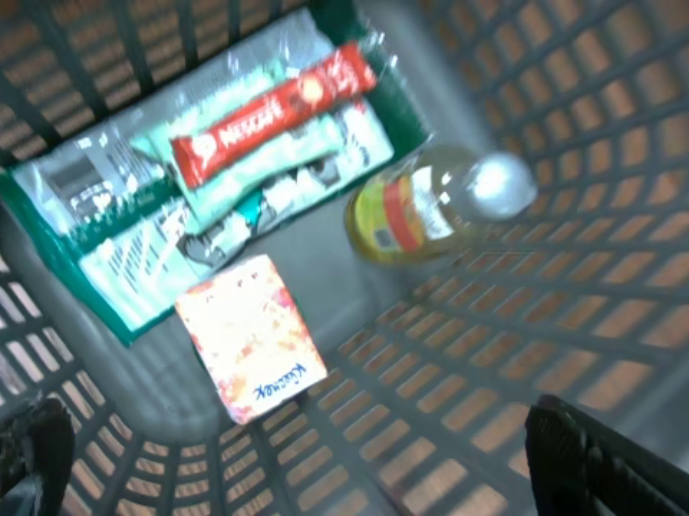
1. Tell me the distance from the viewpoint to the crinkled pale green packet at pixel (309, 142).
32.0 cm
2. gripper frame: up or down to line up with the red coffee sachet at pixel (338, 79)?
Up
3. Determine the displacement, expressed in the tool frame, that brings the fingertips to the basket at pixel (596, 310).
13.4 cm right, 4.1 cm down, 10.7 cm forward
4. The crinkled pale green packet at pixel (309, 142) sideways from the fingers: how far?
0.5 cm right
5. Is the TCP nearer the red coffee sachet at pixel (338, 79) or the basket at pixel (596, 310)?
The basket
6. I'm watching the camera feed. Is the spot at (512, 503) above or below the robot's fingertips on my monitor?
Below
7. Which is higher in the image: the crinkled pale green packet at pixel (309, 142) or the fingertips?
The crinkled pale green packet at pixel (309, 142)
